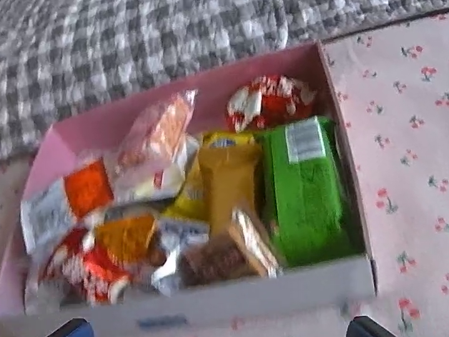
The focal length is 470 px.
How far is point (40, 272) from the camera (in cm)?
30.6
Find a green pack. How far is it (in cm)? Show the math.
Location: (308, 218)
Opposite edges: (265, 200), (342, 184)
Apparent size = √((342 − 265)² + (200 − 184)²) = 79 px
True size ≈ 4.4 cm
Depth = focal length × true size / apparent size = 470 × 4.4 / 79 = 26.2 cm
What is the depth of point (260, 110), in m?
0.334
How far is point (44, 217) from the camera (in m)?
0.306
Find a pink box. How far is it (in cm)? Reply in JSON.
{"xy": [343, 281], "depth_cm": 23.0}
